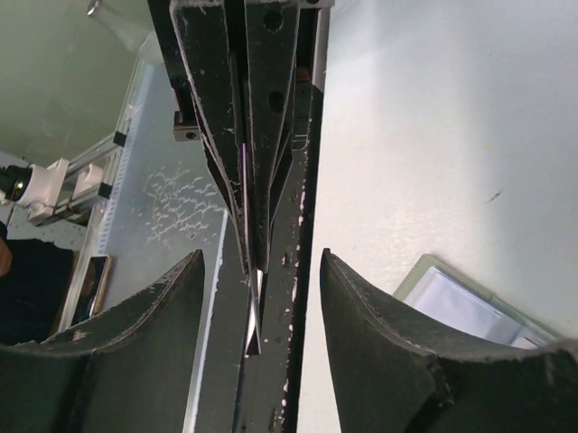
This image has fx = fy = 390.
lens-to-surface at (172, 294) distance = 3.9 inches.
the surface at (399, 253) range from camera = 13.1 inches.
range to the surface at (551, 17) = 12.6 inches.
the surface at (20, 61) depth (from camera) = 52.1 inches.
the surface at (376, 54)/the surface at (106, 163) closer to camera = The surface at (376, 54).
